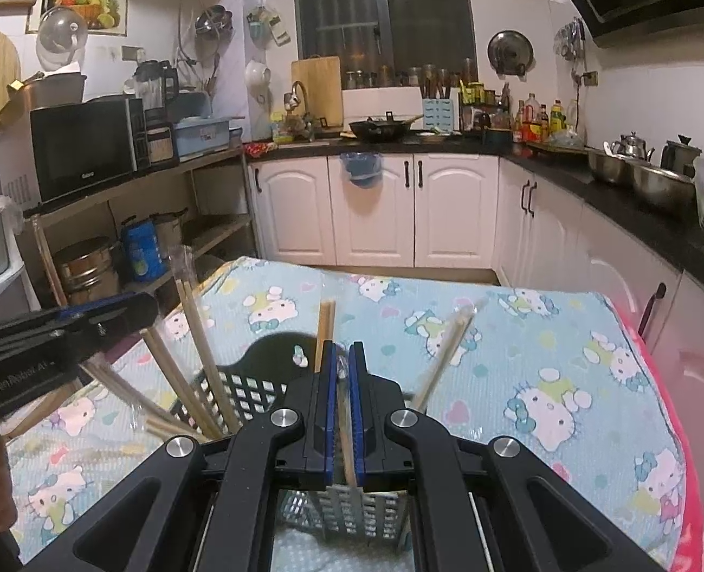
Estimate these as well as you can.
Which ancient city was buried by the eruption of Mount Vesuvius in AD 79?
Pompeii
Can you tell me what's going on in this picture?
A black gripper reaches toward a dark plastic basket holding wrapped, stick-like items, with pale cupboards, a microwave and cookware in the background.
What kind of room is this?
It looks like a home kitchen.
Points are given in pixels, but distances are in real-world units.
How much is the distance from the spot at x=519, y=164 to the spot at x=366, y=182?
around 28 inches
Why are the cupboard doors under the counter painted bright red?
They aren't red; the cupboard doors are white or very pale.
